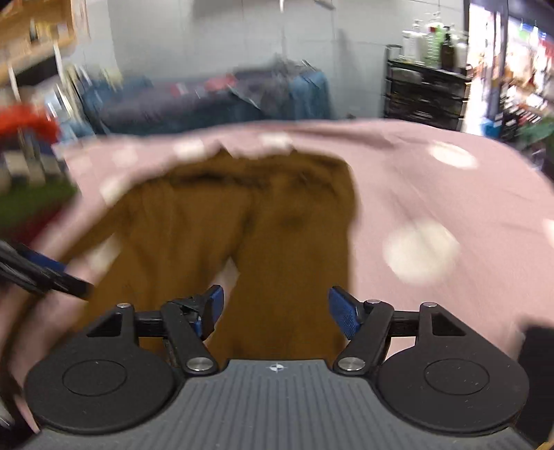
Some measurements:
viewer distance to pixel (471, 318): 138 mm
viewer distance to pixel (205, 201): 326 mm
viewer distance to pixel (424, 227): 236 mm
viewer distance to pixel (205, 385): 48 mm
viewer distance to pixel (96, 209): 392 mm
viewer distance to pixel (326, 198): 289 mm
